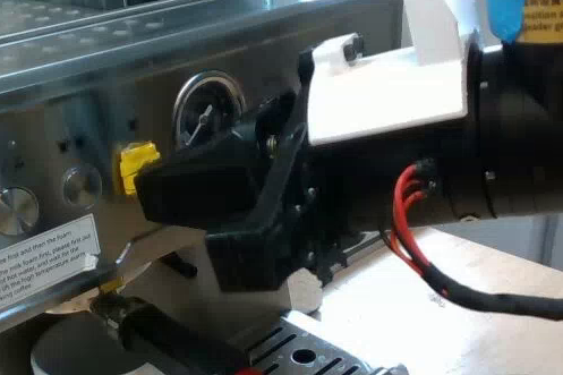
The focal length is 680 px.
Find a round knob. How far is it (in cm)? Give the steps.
Location: (15, 207)
Endpoints: (14, 188), (14, 235)
Span in pixels = 235 - 188 = 47 px
Actual span ≈ 1.9 cm
Depth = focal length * actual span / span in pixels = 680 * 1.9 / 47 = 27.5 cm
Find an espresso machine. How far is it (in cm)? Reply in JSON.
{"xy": [17, 111], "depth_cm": 26.1}
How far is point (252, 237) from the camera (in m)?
0.22
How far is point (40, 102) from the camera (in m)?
0.27
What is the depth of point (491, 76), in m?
0.24
